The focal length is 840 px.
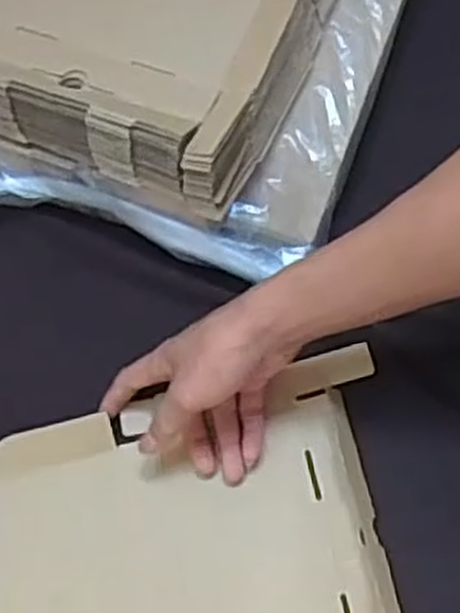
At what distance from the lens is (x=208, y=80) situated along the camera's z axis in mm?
589

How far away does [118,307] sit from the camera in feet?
2.13

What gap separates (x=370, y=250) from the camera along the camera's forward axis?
465mm

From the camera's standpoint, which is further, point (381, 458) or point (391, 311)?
point (381, 458)

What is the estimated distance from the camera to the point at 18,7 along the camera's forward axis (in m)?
0.62

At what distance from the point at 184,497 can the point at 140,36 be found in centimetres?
33.3

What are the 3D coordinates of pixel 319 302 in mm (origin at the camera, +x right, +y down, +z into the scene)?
(52, -3, 488)

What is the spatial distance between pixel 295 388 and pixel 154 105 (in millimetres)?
224

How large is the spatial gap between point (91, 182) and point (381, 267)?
0.842ft

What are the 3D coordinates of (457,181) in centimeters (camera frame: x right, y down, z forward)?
(11.8, -6.5, 42.9)

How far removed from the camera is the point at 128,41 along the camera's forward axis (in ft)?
2.01

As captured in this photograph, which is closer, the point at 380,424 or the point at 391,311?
the point at 391,311

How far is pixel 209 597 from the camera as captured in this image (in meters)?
0.58

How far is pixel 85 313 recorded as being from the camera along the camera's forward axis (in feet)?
2.15

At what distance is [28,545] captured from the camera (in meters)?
0.60

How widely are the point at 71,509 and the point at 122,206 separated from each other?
218 mm

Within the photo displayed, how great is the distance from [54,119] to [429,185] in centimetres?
27.7

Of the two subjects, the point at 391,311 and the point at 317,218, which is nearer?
the point at 391,311

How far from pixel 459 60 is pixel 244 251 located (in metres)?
0.24

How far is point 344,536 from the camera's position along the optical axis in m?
0.57

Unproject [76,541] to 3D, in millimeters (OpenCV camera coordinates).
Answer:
(-105, 160, 601)
